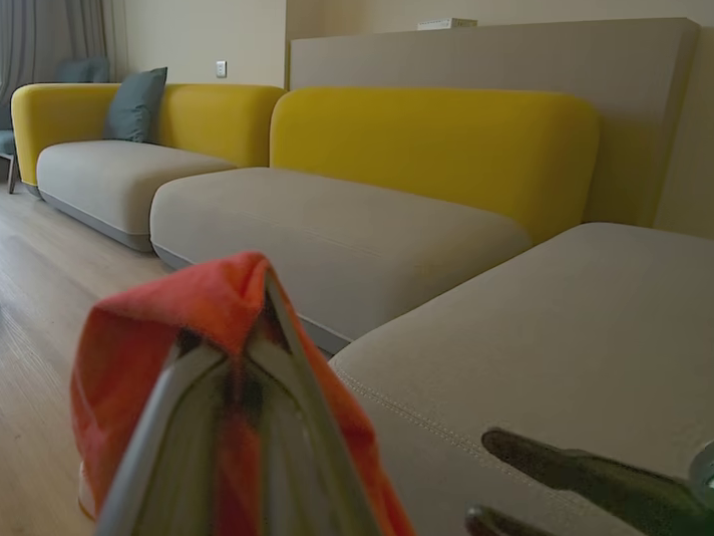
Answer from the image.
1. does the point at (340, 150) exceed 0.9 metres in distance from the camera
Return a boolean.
true
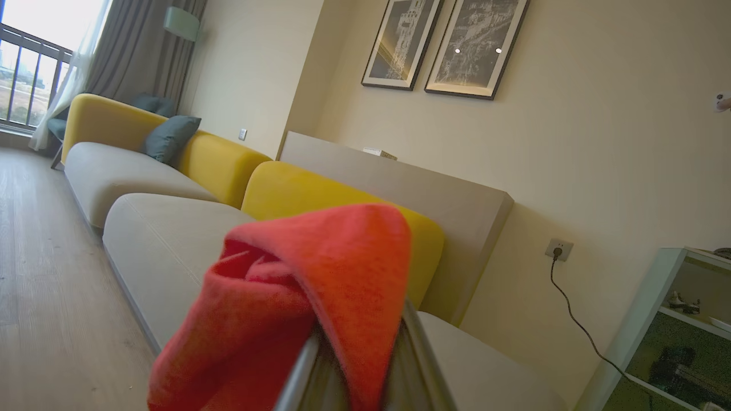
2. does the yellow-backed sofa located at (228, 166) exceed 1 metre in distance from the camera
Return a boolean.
true
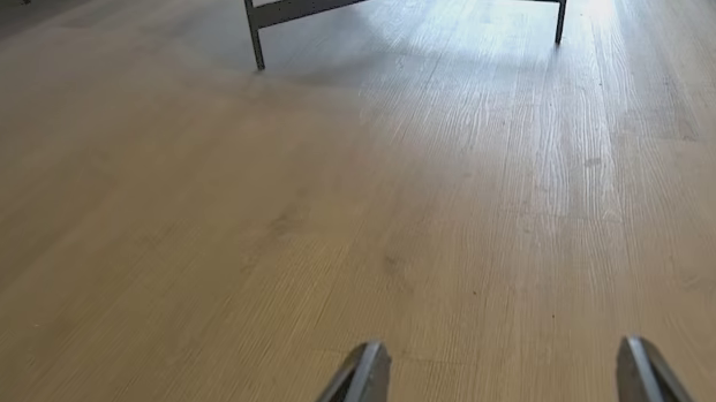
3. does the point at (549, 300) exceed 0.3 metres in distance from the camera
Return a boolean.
true
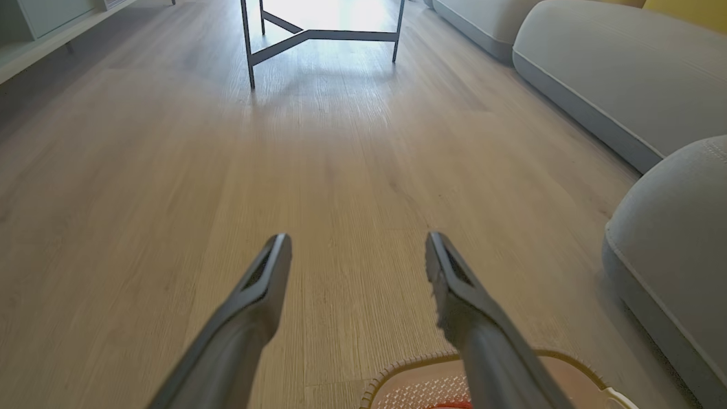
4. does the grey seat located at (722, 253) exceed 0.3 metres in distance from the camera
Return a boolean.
true
